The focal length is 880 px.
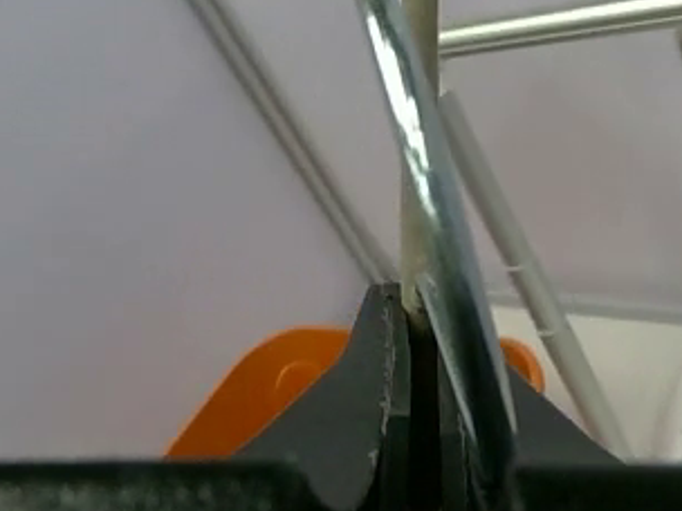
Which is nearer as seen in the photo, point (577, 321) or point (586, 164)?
point (586, 164)

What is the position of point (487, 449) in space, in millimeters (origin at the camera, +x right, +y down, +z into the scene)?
(14, 18, 82)

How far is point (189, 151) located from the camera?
1040 mm

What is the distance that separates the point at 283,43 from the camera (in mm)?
1015

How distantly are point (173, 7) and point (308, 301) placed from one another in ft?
1.330

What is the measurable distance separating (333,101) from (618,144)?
14.19 inches

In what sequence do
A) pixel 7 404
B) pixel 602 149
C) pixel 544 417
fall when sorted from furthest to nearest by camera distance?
pixel 7 404 → pixel 602 149 → pixel 544 417

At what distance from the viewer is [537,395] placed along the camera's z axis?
97 millimetres

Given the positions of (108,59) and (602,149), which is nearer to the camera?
(602,149)

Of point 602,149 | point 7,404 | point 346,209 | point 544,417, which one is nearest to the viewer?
point 544,417

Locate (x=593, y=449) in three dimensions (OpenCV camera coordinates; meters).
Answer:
(0.023, 0.018, 0.080)

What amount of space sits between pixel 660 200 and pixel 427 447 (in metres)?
0.803

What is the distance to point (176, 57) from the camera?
40.18 inches

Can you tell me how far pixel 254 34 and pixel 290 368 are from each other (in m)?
0.389

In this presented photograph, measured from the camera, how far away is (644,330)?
930 millimetres

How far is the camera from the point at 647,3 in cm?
37.9

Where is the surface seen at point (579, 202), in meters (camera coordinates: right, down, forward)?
(0.251, -0.055, 0.903)

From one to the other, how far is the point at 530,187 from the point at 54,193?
0.497m

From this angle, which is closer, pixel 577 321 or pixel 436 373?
pixel 436 373

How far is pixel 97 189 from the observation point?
969 millimetres

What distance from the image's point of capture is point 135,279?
1.004 metres

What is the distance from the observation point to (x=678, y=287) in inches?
35.73

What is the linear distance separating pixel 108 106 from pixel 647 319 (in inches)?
24.80
